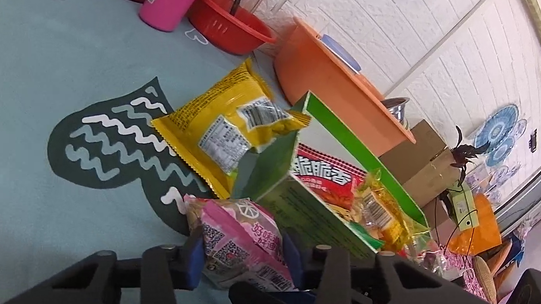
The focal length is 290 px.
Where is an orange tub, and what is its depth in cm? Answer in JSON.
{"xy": [339, 96], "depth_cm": 44.1}
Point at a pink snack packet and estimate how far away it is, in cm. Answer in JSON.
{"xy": [243, 243], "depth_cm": 13.9}
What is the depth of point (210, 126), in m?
0.21
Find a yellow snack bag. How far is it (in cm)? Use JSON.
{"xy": [231, 127], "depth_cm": 21.1}
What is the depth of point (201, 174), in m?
0.22
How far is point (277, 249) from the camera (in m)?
0.14
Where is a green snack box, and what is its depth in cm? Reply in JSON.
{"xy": [316, 212], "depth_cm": 19.3}
